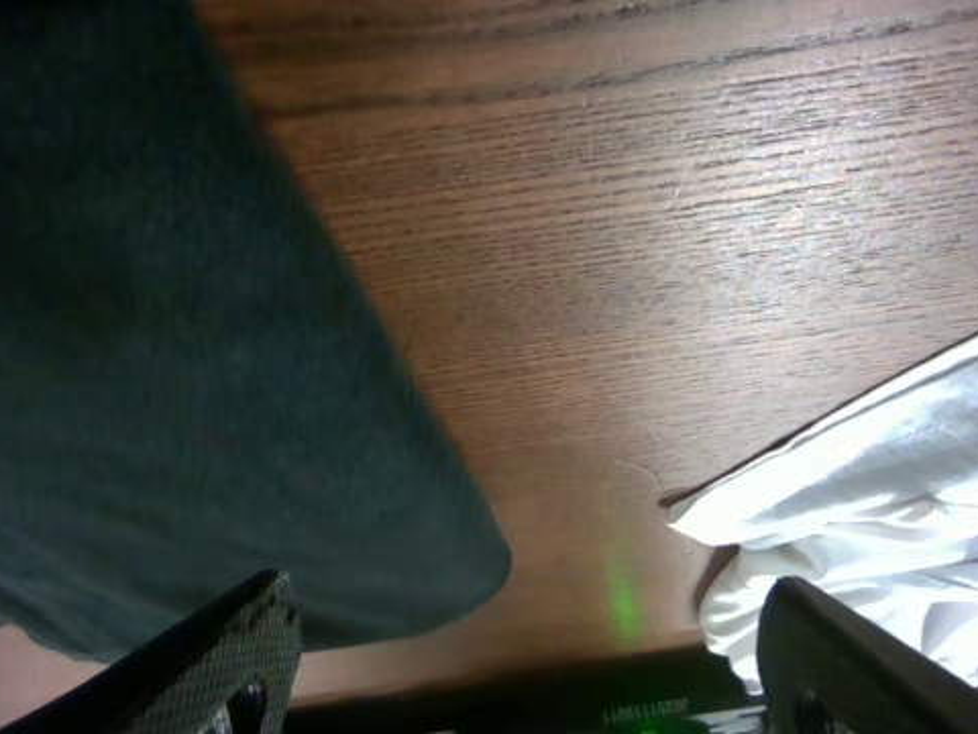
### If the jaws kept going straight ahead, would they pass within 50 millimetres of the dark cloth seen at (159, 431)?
No

